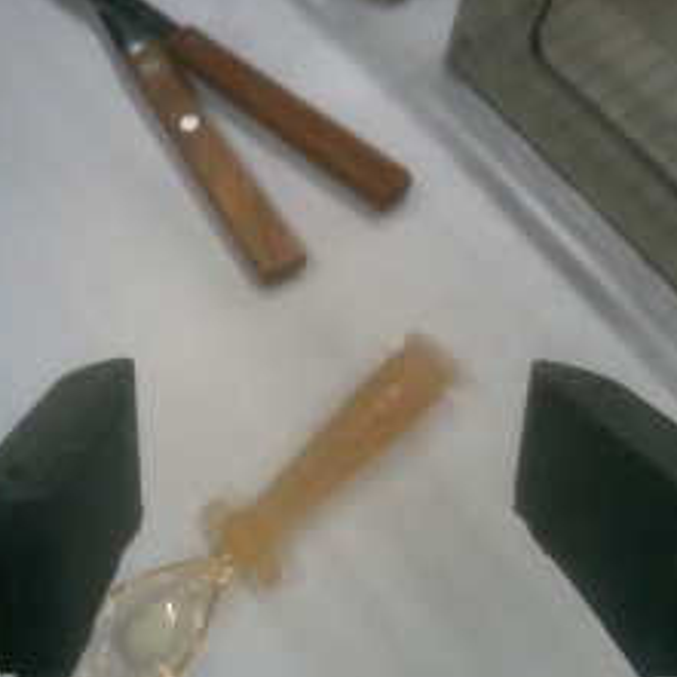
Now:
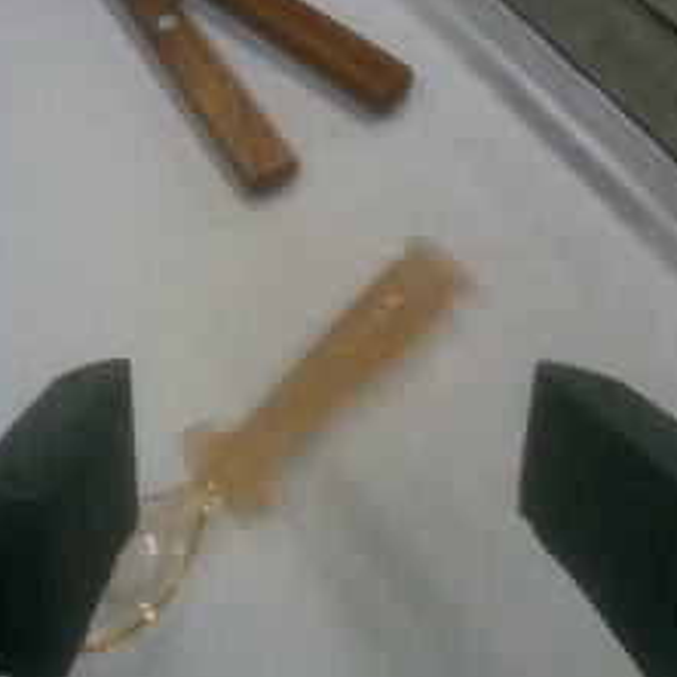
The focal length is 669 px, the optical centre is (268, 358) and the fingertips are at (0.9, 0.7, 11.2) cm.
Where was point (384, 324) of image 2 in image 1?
[385, 413]
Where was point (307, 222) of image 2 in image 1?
[315, 310]
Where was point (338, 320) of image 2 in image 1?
[343, 406]
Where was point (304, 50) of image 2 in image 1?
[314, 152]
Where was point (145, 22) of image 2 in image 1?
[168, 121]
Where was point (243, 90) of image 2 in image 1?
[258, 188]
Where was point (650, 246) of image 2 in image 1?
[624, 340]
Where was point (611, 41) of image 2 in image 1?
[587, 151]
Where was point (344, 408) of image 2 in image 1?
[347, 485]
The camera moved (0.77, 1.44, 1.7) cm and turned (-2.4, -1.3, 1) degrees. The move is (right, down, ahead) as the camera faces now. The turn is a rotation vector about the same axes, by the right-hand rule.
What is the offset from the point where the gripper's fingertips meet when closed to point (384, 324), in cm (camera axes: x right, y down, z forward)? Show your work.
In image 1: (385, 413)
Lens distortion: small
Without the rotation = (385, 413) rotated by (2.4, 1.3, -1) degrees = (401, 383)
Disparity in y = 383 - 324 = 59 px
Pixels from centre = 383 - 358 = 25 px
Depth = (focal length * move down - pixels from centre * move ahead) / disparity = (669 * 1.44 - 25 * 1.7) / 59 = (963.36 - 42.5) / 59 = 920.86 / 59 = 15.6 cm
Right of the camera = (x - centre x) * depth / focal length = (384 - 268) * 15.6 / 669 = 2.7 cm
Down from the camera = (y - centre y) * depth / focal length = (324 - 358) * 15.6 / 669 = -0.8 cm
From the fingertips = (right, down, depth) - fingertips = (2.7, -0.8, 15.6) - (0.9, 0.7, 11.2) = (1.8, -1.5, 4.4) cm
Would closing now pinch that exact spot? no
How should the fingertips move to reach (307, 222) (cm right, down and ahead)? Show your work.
In image 1: (315, 310)
Lens distortion: small
Without the rotation = (315, 310) rotated by (2.4, 1.3, -1) degrees = (329, 281)
Disparity in y = 281 - 222 = 59 px
Pixels from centre = 281 - 358 = -77 px
Depth = (focal length * move down - pixels from centre * move ahead) / disparity = (669 * 1.44 - (-77) * 1.7) / 59 = (963.36 - (-130.9)) / 59 = 1094.26 / 59 = 18.5 cm
Right of the camera = (x - centre x) * depth / focal length = (307 - 268) * 18.5 / 669 = 1.1 cm
Down from the camera = (y - centre y) * depth / focal length = (222 - 358) * 18.5 / 669 = -3.8 cm
From the fingertips = (right, down, depth) - fingertips = (1.1, -3.8, 18.5) - (0.9, 0.7, 11.2) = (0.2, -4.5, 7.3) cm
Would closing now pinch that exact spot? no
